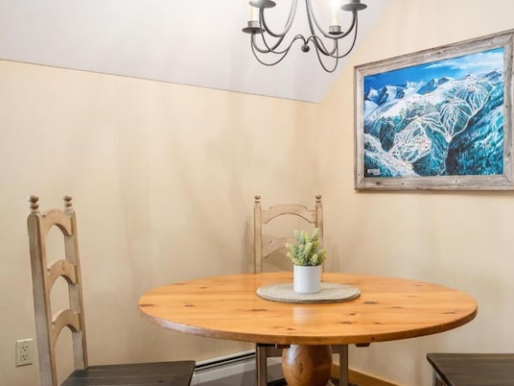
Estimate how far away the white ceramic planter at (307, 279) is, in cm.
192.1
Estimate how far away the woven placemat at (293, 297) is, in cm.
191.4
